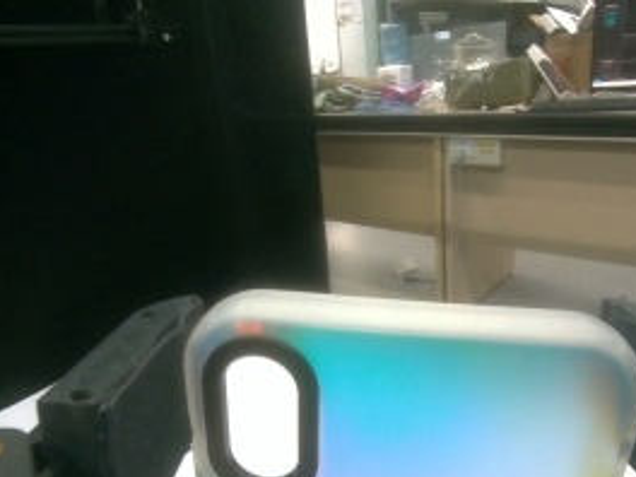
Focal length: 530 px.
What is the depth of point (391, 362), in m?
0.078
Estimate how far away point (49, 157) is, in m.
1.142
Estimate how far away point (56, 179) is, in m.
1.161
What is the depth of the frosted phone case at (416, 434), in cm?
8.3
